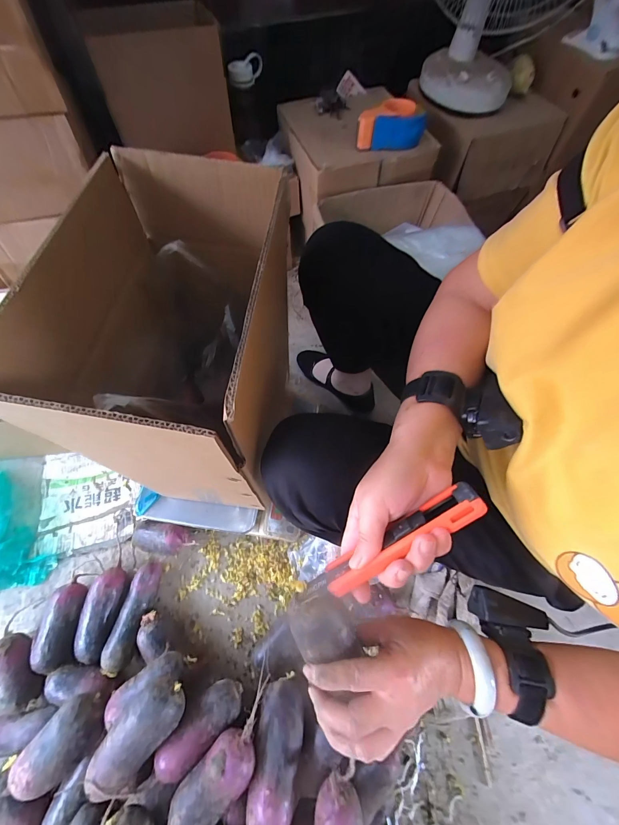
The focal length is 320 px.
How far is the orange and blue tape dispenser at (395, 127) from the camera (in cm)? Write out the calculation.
Edges: (358, 124), (426, 124)
Physical size: about 15.2 cm
Apparent size = 426 - 358 = 68 px
Depth = focal length * physical size / apparent size = 320 * 15.2 / 68 = 71.5 cm
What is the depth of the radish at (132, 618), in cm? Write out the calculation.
Edges: (156, 561), (107, 677)
Physical size: about 23.0 cm
Apparent size = sqrt((156 - 107)^2 + (677 - 561)^2) = 126 px
Depth = focal length * physical size / apparent size = 320 * 23.0 / 126 = 58.4 cm
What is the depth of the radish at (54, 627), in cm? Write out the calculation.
Edges: (67, 583), (46, 675)
Physical size: about 16.7 cm
Apparent size = sqrt((67 - 46)^2 + (675 - 583)^2) = 94 px
Depth = focal length * physical size / apparent size = 320 * 16.7 / 94 = 56.9 cm
